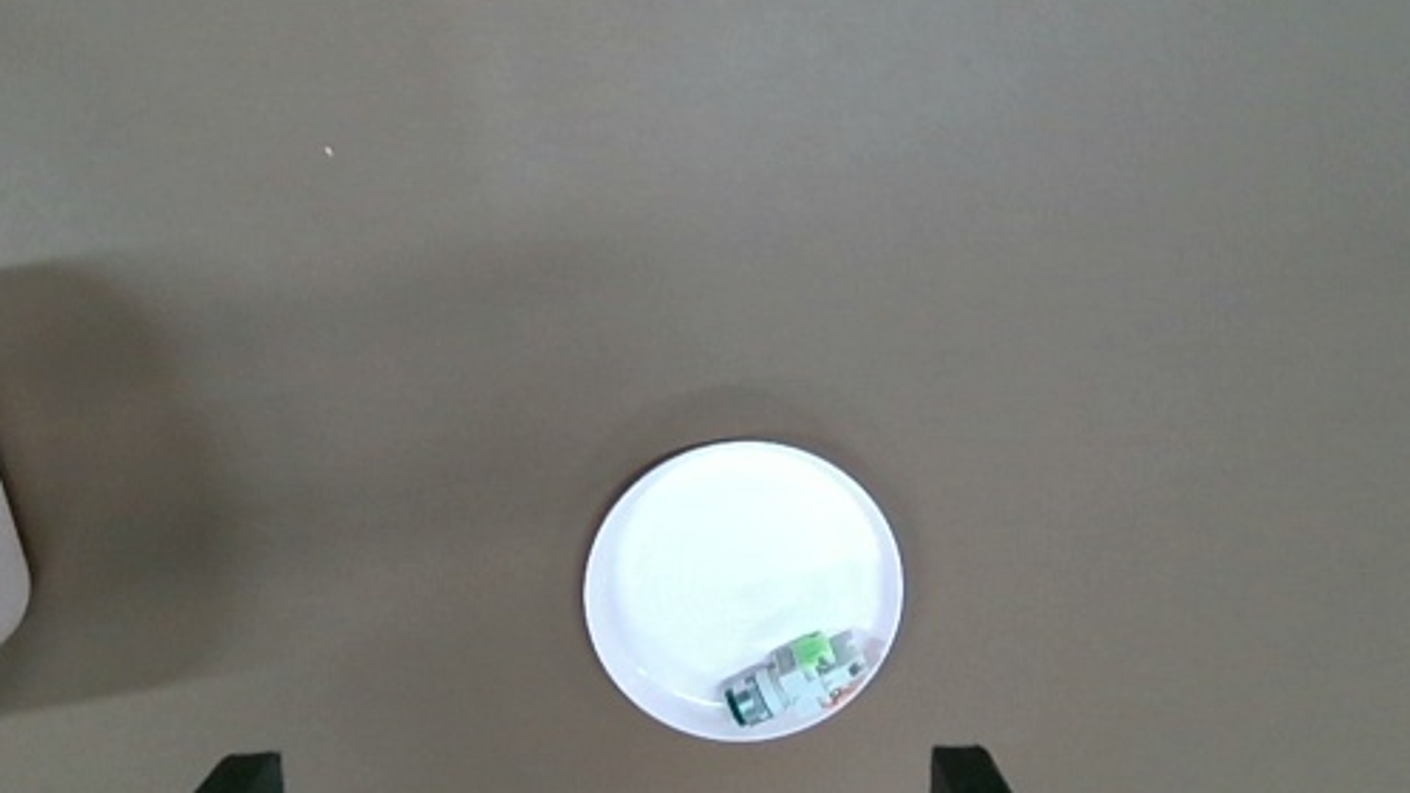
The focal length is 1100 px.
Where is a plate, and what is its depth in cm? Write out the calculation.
Position in the image: (746, 545)
Edge pixels: (632, 700), (855, 478)
Apparent size = sqrt((855 - 632)**2 + (700 - 478)**2) = 315 px
Actual size ~ 18.6 cm
Depth = focal length * actual size / apparent size = 1100 * 18.6 / 315 = 65.0 cm
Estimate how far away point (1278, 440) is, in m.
0.639
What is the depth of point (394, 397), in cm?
62.4
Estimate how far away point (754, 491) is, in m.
0.633
